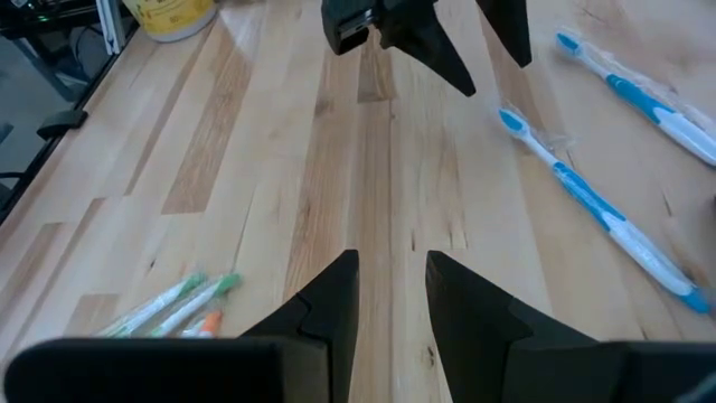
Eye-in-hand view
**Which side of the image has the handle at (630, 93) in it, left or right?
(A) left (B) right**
B

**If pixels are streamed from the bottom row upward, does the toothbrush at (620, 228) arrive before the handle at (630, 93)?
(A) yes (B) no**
A

